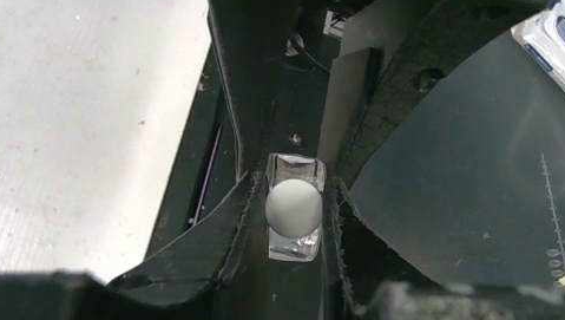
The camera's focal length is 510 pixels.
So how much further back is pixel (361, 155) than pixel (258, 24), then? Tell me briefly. by 1.7in
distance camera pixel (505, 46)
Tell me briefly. Somewhere near 26.5in.
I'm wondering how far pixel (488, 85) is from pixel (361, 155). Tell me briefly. I get 21.7in.
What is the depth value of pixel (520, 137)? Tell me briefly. About 25.3in from the camera.
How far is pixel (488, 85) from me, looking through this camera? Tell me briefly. That's 25.4in.
